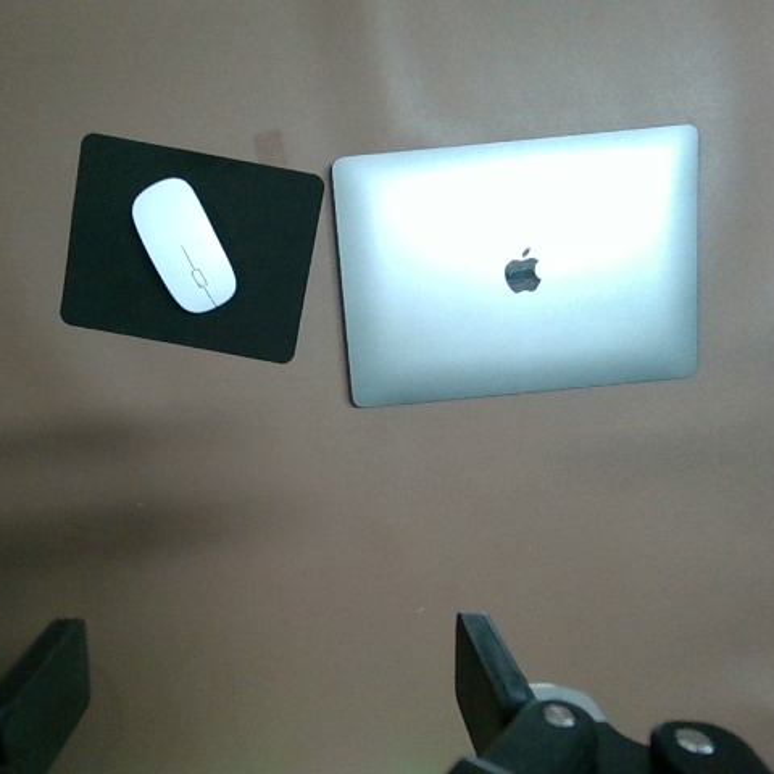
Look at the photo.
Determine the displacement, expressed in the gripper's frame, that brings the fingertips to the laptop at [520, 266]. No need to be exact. 184mm right; 137mm up; 378mm forward.
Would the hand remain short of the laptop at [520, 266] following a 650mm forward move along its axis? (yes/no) No.
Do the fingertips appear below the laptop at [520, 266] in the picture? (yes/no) Yes.
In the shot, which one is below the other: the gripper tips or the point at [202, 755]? The point at [202, 755].
